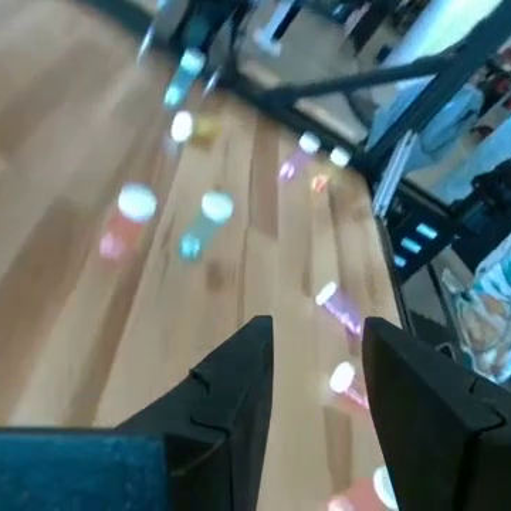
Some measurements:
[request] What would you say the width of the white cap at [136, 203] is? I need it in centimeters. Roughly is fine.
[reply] 3 centimeters.
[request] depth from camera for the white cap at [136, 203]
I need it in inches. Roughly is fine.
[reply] 13 inches.
